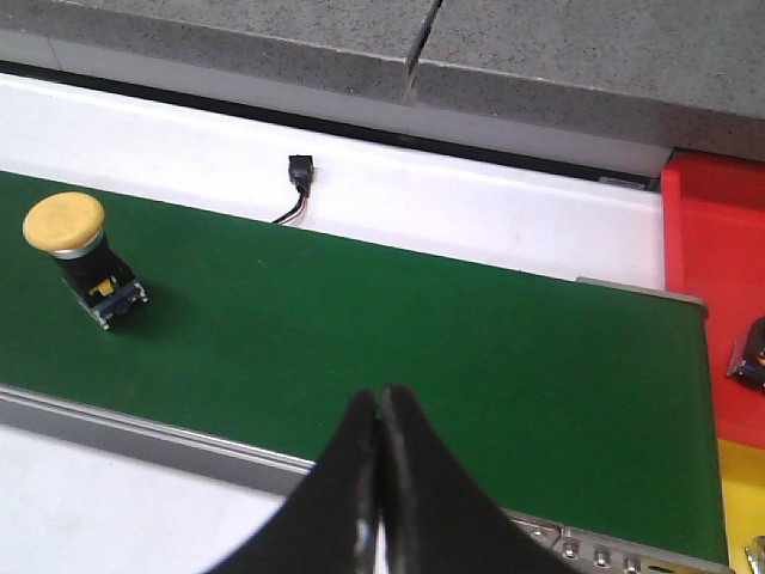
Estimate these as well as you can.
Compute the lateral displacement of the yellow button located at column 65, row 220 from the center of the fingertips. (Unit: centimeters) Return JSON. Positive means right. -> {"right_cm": -15.4}
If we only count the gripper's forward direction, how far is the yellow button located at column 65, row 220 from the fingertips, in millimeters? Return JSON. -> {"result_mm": 175}
